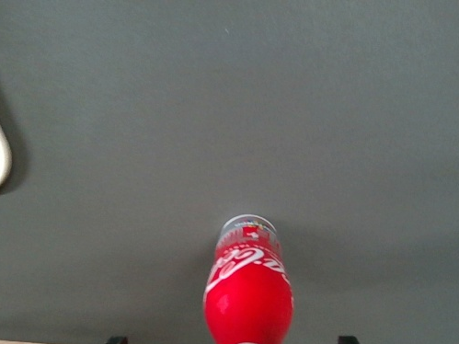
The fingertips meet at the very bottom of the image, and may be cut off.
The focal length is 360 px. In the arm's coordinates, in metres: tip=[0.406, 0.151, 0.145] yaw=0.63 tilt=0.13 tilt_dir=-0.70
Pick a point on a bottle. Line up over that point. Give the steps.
Bottle: at (247, 322)
Going straight down, the gripper lands at: (229, 343)
Gap right in the picture ~ 0.008 m
Gap up in the picture ~ 0.006 m
Picture right, in the arm's axes = (cos(yaw), sin(yaw)) = (cos(0.63), sin(0.63)) = (0.808, 0.589)
Picture up, in the arm's axes = (-sin(yaw), cos(yaw)) = (-0.589, 0.808)
Move = gap right * picture right + gap up * picture up = 0.008 * (0.808, 0.589) + 0.006 * (-0.589, 0.808) = (0.003, 0.010) m
Goal = tip + move = (0.406, 0.151) + (0.003, 0.010) = (0.409, 0.161) m
Length of the move = sqrt(0.003**2 + 0.010**2) = 0.010 m
Lined up before moving (within 0.02 m)? 0.010 < 0.02, so yes
